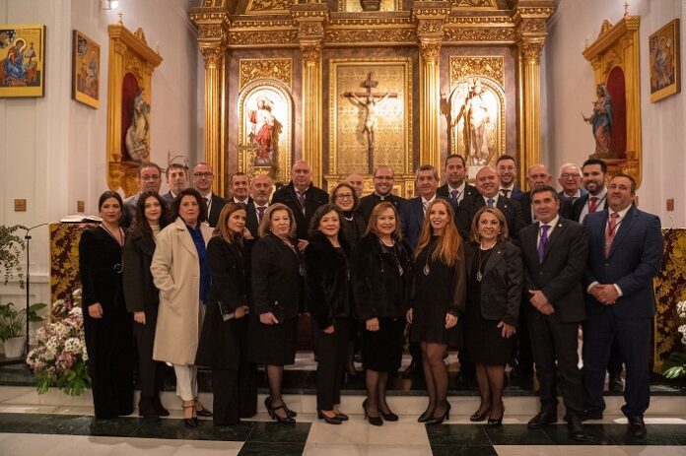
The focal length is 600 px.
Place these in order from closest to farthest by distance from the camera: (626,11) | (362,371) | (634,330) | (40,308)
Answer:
1. (634,330)
2. (362,371)
3. (40,308)
4. (626,11)

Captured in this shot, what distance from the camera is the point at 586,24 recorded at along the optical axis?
31.6 feet

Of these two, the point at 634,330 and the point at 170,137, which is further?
the point at 170,137

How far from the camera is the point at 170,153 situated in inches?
405

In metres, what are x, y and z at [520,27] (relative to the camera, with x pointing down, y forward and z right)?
(-3.67, 10.92, 3.24)

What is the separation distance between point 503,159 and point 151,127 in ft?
19.4

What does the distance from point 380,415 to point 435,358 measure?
621 millimetres

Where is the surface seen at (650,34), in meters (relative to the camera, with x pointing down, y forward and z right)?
(-2.34, 7.27, 3.73)

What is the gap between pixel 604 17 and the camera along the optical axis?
888 centimetres

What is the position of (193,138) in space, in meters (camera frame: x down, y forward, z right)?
(-1.74, 11.62, -2.90)

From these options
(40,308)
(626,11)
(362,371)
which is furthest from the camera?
(626,11)

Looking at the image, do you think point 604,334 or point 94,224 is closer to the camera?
point 604,334

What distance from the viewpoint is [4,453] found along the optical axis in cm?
393

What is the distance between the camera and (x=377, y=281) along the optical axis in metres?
4.27

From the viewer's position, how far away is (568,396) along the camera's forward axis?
4215 millimetres

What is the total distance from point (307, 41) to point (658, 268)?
327 inches

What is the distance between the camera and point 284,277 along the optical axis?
4355mm

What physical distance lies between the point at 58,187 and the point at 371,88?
20.9ft

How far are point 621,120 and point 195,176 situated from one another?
5852 mm

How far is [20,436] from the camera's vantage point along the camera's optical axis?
4.27m

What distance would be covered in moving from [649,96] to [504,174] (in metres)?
3.16

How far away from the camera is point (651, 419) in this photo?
15.1 feet

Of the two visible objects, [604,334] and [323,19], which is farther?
[323,19]
